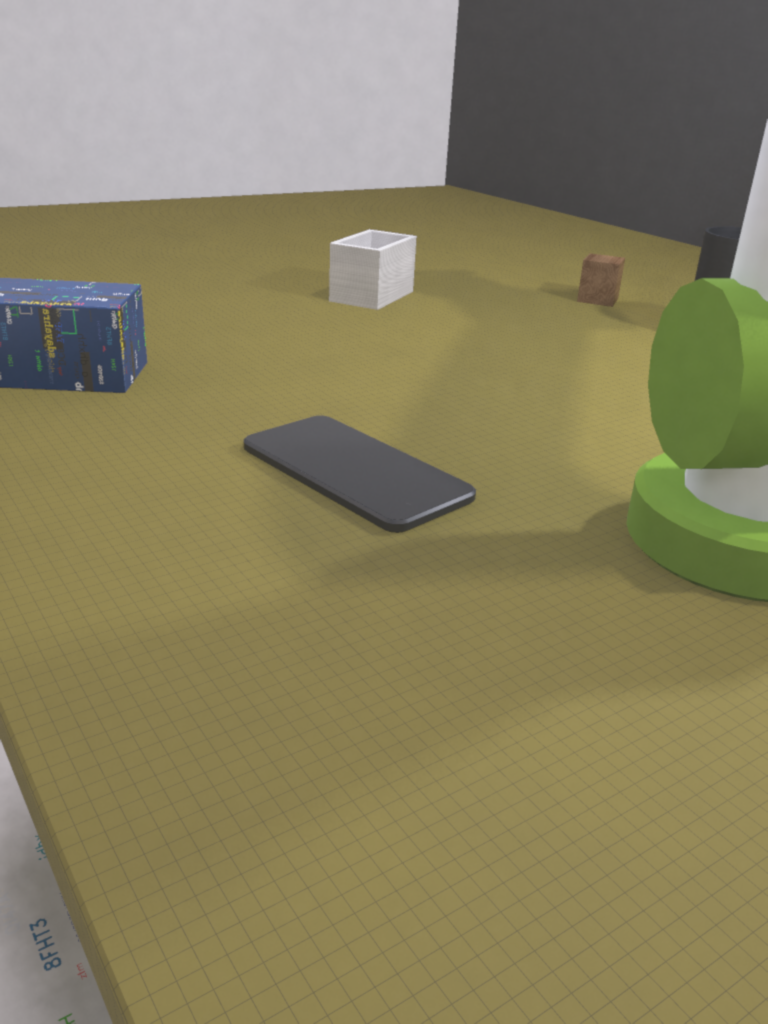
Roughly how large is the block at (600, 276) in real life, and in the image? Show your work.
Real size ≈ 5.3 cm
Endpoints: (597, 304), (604, 255)
Apparent size = sqrt((604 - 597)^2 + (304 - 255)^2) = 49 px
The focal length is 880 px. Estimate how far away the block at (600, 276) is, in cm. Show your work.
Distance from the camera = focal length * real size / apparent size = 880 * 5.3 / 49 = 95.2 cm
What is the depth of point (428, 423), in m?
0.65
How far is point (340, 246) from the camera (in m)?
0.90
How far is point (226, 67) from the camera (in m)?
3.50
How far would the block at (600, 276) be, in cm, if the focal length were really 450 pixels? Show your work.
Distance from the camera = focal length * real size / apparent size = 450 * 5.3 / 49 = 48.7 cm
